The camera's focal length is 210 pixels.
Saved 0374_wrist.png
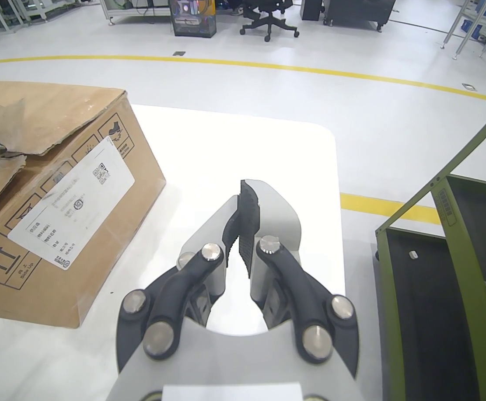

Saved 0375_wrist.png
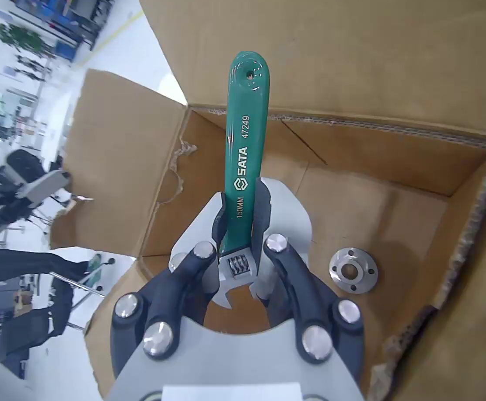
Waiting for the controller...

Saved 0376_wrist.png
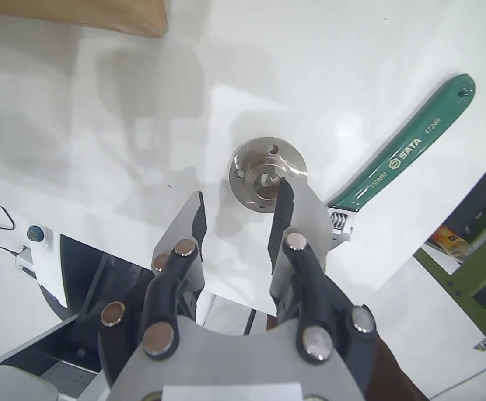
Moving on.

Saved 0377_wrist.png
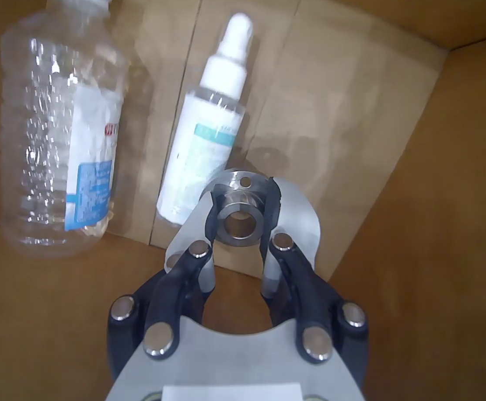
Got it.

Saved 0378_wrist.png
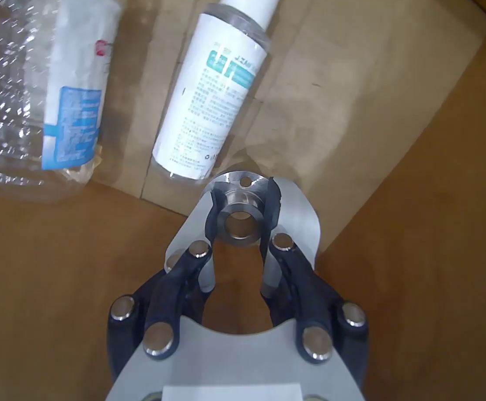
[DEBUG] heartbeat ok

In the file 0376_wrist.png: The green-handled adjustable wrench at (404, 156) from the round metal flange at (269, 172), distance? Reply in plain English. The segment joining the green-handled adjustable wrench at (404, 156) and the round metal flange at (269, 172) has a length of 9 centimetres.
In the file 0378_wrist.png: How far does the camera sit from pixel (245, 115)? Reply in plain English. The depth of pixel (245, 115) is 14 centimetres.
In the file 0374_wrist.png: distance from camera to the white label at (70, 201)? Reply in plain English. From the lens, the white label at (70, 201) is about 20 centimetres away.
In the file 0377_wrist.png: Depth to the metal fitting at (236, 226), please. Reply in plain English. The distance between the lens and the metal fitting at (236, 226) is 12 centimetres.
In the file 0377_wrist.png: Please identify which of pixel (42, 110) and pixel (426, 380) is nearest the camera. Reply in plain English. Of pixel (42, 110) and pixel (426, 380), the shallower in depth is pixel (426, 380).
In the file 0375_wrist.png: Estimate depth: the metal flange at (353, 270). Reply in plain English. The metal flange at (353, 270) lies at roughly 26 centimetres from the camera.
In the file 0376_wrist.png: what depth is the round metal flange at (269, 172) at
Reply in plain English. Relative to the camera, the round metal flange at (269, 172) sits at a depth of 15 centimetres.
